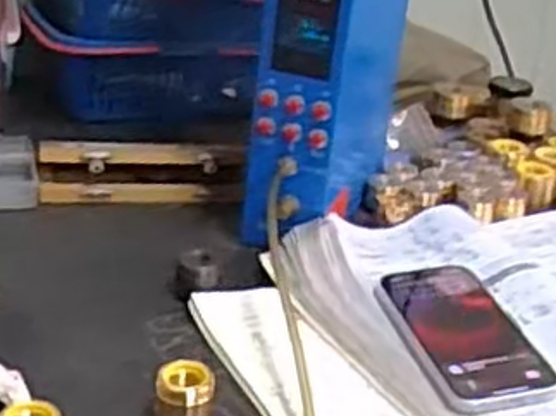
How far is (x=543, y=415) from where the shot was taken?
2.004 ft

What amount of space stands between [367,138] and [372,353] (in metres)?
0.279

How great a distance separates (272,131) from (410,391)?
222 mm

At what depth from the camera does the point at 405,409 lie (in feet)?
2.006

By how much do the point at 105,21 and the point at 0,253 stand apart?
0.287 m

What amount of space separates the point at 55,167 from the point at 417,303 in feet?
1.050

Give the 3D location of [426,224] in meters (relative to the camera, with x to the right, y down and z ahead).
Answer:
(0.116, 0.013, 0.813)

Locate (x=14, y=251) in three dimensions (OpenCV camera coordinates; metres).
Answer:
(-0.182, 0.030, 0.739)

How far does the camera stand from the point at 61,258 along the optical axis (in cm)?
73.7

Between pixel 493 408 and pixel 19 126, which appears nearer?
pixel 493 408

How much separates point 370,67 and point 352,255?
18.8 cm

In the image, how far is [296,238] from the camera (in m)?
0.747

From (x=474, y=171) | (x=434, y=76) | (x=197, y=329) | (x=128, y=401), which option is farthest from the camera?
(x=434, y=76)

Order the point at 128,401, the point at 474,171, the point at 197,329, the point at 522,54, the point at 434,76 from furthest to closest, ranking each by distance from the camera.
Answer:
1. the point at 522,54
2. the point at 434,76
3. the point at 474,171
4. the point at 197,329
5. the point at 128,401

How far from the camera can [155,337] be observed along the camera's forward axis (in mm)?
666

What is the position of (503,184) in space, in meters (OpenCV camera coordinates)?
(0.194, -0.020, 0.887)

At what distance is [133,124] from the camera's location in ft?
3.219

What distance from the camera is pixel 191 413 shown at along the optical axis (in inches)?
22.98

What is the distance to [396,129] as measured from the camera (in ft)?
3.086

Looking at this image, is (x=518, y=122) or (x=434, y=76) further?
(x=434, y=76)

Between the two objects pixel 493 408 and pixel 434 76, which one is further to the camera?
pixel 434 76

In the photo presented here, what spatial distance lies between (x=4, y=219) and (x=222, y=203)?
16.6 cm

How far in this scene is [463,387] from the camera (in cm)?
62.3
